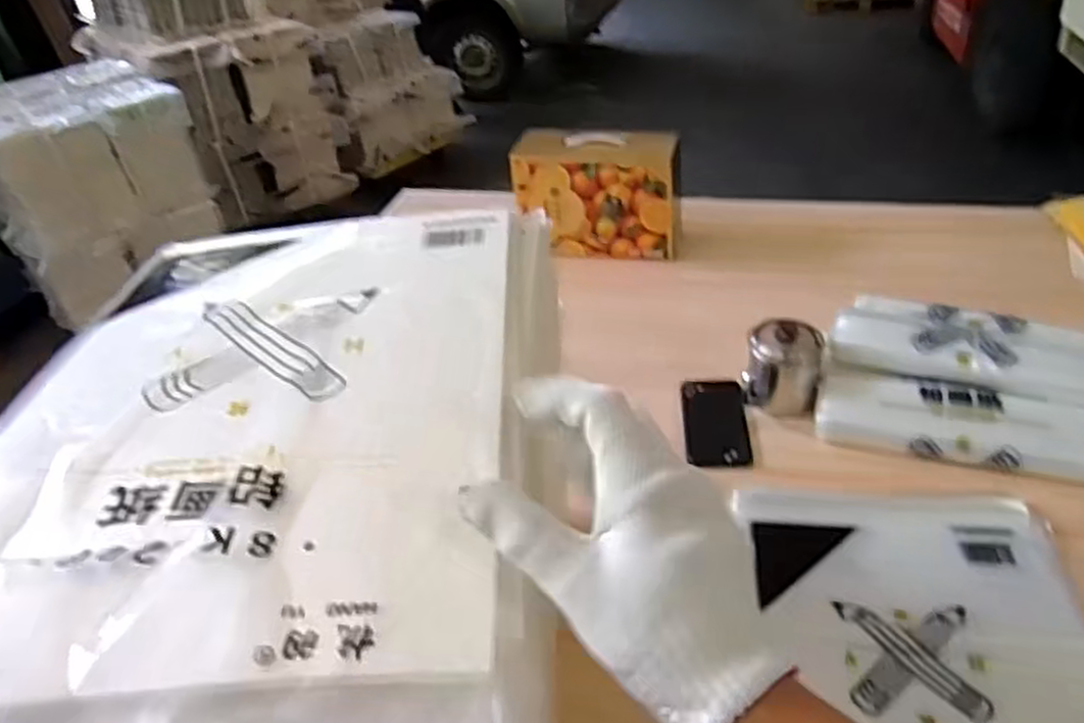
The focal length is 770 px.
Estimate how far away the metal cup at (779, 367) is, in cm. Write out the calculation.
Edge pixels: (784, 317), (784, 418)
Physical span ≈ 12.6 cm
Span in pixels = 418 − 317 = 101 px
Depth = focal length × physical span ÷ span in pixels = 770 × 12.6 ÷ 101 = 96.1 cm
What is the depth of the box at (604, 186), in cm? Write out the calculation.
Edge pixels: (512, 191), (680, 191)
Physical span ≈ 28.0 cm
Span in pixels = 680 − 512 = 168 px
Depth = focal length × physical span ÷ span in pixels = 770 × 28.0 ÷ 168 = 128.3 cm
